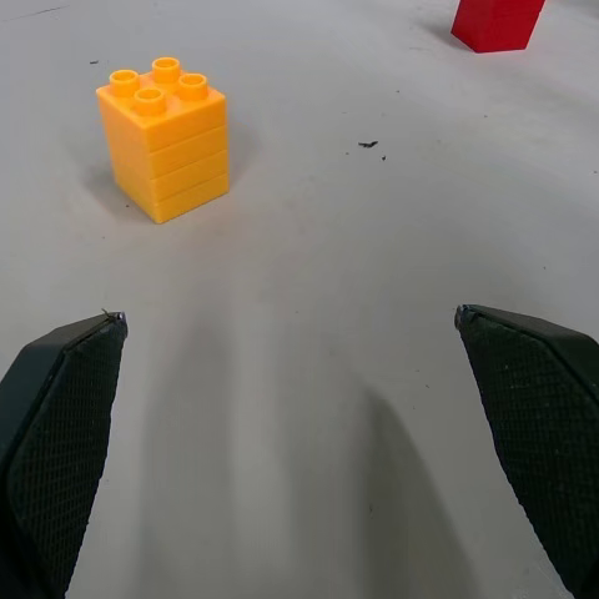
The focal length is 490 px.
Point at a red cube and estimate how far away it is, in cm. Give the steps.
Position in the image: (492, 25)
Edges: (453, 26), (534, 26)
Span in pixels = 534 - 453 = 81 px
True span ≈ 4.3 cm
Depth = focal length · true span / span in pixels = 490 · 4.3 / 81 = 26.0 cm
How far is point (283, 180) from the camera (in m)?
0.20
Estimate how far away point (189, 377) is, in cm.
13.5
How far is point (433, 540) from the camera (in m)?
0.10
